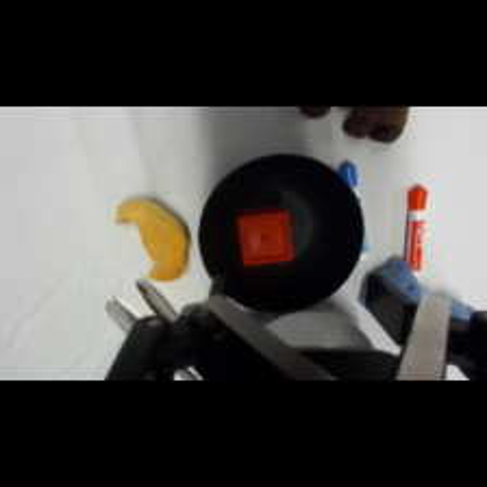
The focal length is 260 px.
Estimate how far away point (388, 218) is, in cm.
33.8
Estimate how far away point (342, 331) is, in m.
0.35
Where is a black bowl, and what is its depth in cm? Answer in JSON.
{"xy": [327, 222], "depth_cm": 32.5}
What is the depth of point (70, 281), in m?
0.36
